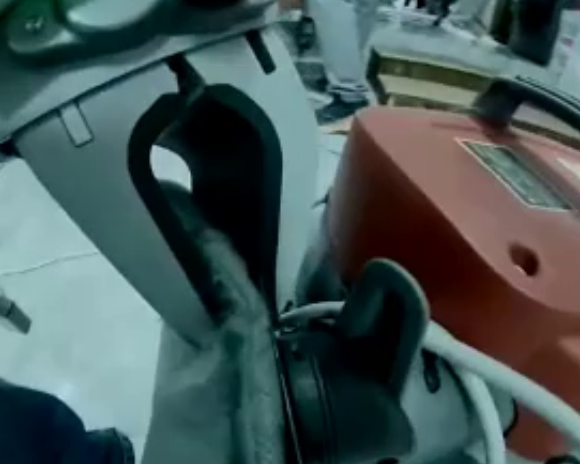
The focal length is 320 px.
(1) Taking the white hose located at (563,420) as the closer one, how much farther is the point at (508,351)?
A) 6.7 centimetres B) 2.6 centimetres C) 4.2 centimetres
Solution: B
(2) nearer the camera? the point at (480,122) or the point at (426,392)
A) the point at (426,392) B) the point at (480,122)
Solution: A
(3) Estimate the distance from the camera to the point at (439,300).
A) 3.9 centimetres B) 17.6 centimetres C) 10.7 centimetres D) 6.5 centimetres
Solution: C
(4) From the camera's point of view, which is nearer: the point at (114,287) or the point at (510,195)?
A) the point at (114,287) B) the point at (510,195)
Solution: B
(5) Find out if the point at (435,336) is farther than 5 centimetres from the camera
A) Yes B) No
Solution: A
(6) The white hose located at (563,420) and the point at (510,195): distance?
A) 4.4 centimetres B) 9.2 centimetres
Solution: B
